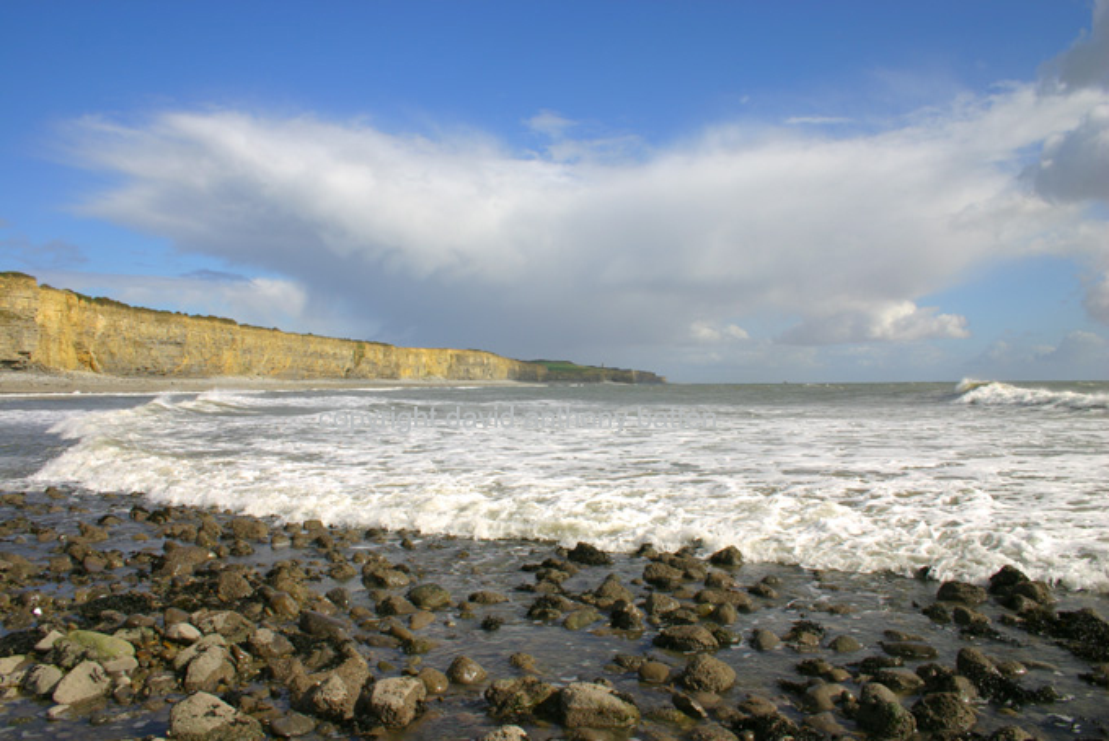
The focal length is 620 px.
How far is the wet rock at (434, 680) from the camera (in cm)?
361.4
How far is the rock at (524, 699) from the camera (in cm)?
343.6
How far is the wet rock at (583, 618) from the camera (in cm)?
463.9
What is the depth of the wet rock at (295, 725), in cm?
323.7
